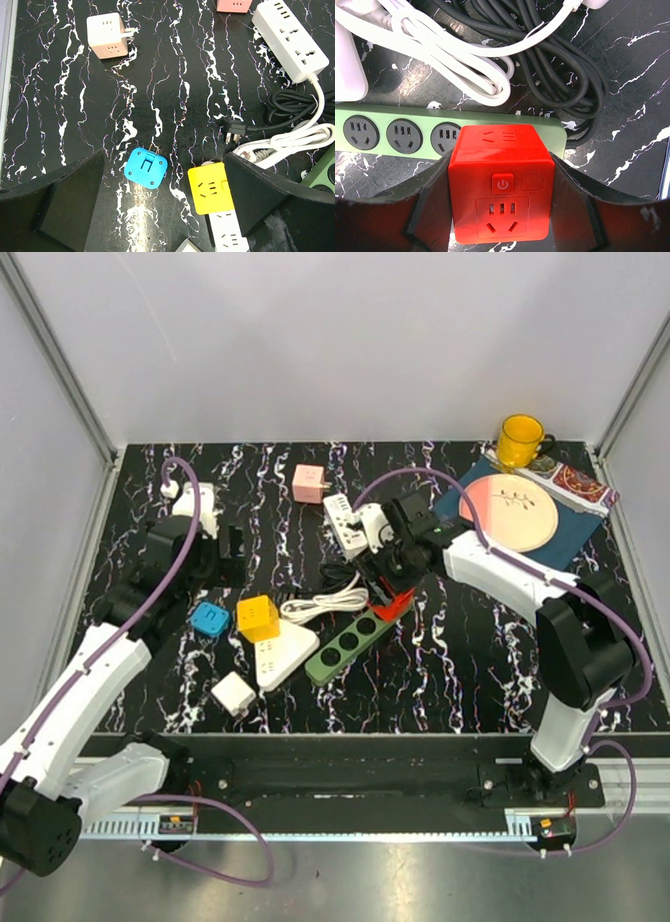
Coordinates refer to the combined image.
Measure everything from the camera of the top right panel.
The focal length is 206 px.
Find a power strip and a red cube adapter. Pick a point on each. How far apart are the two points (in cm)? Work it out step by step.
Power strip: pixel (392, 118), depth ≈ 19.7 cm
Red cube adapter: pixel (500, 181), depth ≈ 10.7 cm
Gap across the image ≈ 11.2 cm
Depth gap = 19.7 - 10.7 = 9.0 cm
Straight-line distance = √(gap across the image² + depth gap²) = √(11.2² + 9.0²) = 14.4 cm
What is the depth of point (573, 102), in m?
0.170
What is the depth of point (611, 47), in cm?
18.8
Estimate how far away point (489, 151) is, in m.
0.116
